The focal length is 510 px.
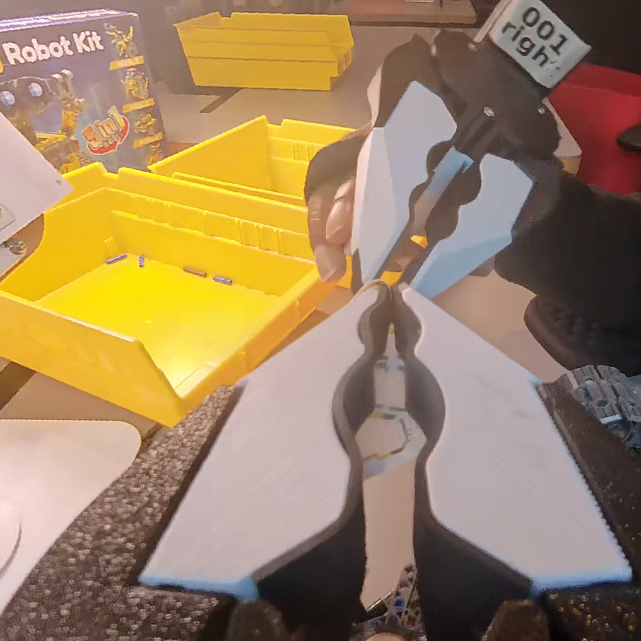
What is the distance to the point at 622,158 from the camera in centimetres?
97.2

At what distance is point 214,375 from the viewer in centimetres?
38.6

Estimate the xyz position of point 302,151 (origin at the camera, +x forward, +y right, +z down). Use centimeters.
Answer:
(71.1, -1.5, -22.7)

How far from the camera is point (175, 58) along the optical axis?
1.028 m

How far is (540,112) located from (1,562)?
1.279 ft

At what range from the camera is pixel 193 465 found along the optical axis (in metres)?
0.083

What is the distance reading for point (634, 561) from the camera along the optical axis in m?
0.059

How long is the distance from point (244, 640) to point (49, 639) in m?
0.022

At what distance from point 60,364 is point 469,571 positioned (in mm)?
433

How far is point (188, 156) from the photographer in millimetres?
619

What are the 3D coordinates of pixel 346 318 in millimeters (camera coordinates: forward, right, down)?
(117, 7, 0)

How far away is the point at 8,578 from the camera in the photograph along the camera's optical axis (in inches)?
12.81

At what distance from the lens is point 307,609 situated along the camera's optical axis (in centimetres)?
7.0

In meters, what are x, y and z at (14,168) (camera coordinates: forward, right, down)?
(0.338, -0.174, -0.089)

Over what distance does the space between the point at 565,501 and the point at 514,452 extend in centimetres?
1.1

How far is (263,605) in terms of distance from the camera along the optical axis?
0.201 feet
